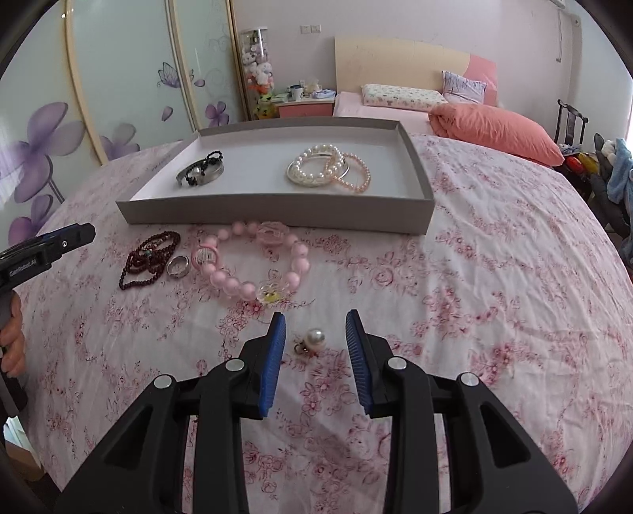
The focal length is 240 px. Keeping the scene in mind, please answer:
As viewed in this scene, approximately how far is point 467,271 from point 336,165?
0.157 meters

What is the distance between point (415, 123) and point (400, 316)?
1.461 metres

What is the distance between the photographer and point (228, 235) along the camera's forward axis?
0.191 meters

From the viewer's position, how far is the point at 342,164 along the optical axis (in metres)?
0.242

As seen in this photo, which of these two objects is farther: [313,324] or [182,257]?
[182,257]

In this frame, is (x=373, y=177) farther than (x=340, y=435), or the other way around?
(x=373, y=177)

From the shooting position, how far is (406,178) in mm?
238

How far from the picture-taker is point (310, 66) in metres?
1.648

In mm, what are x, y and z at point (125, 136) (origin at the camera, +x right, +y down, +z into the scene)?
(-940, -593, 813)

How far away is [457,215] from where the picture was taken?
19.9cm

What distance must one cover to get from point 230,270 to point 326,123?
25.6 centimetres

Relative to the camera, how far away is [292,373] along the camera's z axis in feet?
0.397

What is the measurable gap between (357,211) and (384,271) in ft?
0.155

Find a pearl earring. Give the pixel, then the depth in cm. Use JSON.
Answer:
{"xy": [313, 340], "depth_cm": 13.1}

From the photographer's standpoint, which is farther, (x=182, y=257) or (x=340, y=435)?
(x=182, y=257)

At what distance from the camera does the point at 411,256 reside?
0.559 ft

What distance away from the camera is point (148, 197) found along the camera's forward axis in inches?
10.13

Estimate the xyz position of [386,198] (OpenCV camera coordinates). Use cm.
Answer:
(4.9, -4.0, 16.1)
